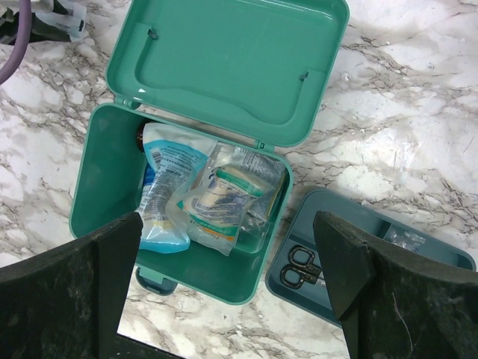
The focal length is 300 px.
fingertip-to-scissors lateral offset: 10.3 centimeters right
sideways alignment to the medicine kit seen at (243, 67): 1.3 centimeters right
end effector to the scissors axial: 7.5 centimeters
